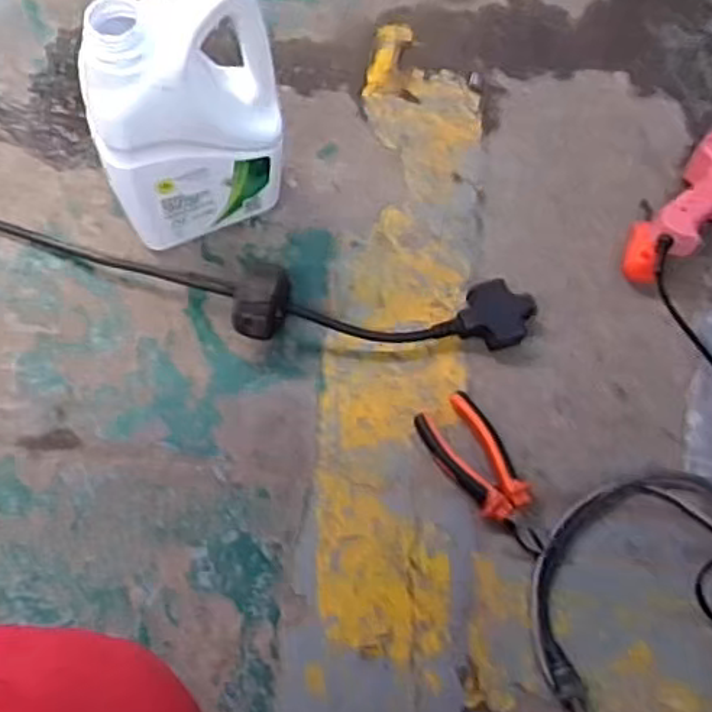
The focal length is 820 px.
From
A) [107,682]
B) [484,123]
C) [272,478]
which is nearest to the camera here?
[107,682]

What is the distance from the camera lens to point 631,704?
665mm

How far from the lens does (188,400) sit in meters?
0.752

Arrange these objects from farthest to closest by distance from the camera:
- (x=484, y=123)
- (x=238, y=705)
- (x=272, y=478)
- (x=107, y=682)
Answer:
(x=484, y=123) → (x=272, y=478) → (x=238, y=705) → (x=107, y=682)

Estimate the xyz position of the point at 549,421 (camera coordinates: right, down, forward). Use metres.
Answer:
(0.177, 0.063, 0.773)

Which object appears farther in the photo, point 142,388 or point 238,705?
point 142,388

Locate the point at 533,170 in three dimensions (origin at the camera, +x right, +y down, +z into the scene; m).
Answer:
(0.179, -0.188, 0.876)

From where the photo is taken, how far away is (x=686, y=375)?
0.797 metres

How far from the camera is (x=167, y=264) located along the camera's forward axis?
2.643ft

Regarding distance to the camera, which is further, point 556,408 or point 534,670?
point 556,408

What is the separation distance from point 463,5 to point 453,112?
15.3 cm

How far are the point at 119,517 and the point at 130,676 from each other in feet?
1.394

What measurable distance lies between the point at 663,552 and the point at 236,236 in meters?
0.490

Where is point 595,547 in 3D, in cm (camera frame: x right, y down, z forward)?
(20.4, 16.6, 71.0)

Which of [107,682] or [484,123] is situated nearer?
[107,682]

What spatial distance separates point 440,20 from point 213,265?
40.5 cm

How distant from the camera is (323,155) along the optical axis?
87.4 cm

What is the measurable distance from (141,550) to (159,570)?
25 millimetres

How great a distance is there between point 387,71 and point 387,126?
0.252ft

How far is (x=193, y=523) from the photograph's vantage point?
705 millimetres

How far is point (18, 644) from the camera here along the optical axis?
29.8 cm

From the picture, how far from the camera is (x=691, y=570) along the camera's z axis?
0.700 metres

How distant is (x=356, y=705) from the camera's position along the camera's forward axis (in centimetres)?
64.8
